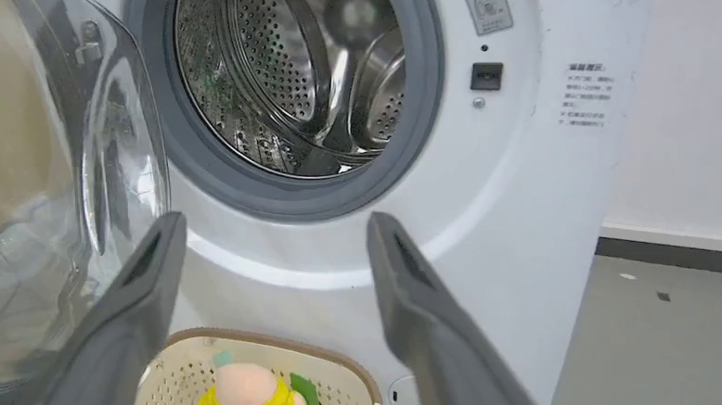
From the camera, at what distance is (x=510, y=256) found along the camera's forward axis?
0.44 meters

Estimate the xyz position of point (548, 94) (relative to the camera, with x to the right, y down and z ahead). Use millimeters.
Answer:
(137, -80, 369)

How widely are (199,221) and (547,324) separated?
15.54 inches

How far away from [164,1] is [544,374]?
553 millimetres

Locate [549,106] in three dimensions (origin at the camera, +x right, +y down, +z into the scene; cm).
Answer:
(13.9, -7.2, 37.2)

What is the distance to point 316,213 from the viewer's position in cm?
49.9

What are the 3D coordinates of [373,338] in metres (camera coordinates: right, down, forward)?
(0.013, 0.158, 0.537)

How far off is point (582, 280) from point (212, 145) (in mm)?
419

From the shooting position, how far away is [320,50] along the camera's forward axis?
0.80m

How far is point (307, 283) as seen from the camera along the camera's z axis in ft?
1.75

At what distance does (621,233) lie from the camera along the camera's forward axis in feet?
3.06

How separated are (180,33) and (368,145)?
1.393ft

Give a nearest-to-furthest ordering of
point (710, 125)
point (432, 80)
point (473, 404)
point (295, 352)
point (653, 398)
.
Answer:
point (473, 404) < point (432, 80) < point (295, 352) < point (653, 398) < point (710, 125)

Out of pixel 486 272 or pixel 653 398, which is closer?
pixel 486 272

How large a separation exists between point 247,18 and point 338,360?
614 millimetres

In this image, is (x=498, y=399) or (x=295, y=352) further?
(x=295, y=352)

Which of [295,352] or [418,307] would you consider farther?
[295,352]

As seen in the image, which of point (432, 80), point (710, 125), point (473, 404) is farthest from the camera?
point (710, 125)

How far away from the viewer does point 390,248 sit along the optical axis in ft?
0.33

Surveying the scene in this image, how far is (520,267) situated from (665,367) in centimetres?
45.9

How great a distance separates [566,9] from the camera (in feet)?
1.11

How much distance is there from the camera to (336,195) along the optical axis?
0.48 metres

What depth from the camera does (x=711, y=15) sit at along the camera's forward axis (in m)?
0.74
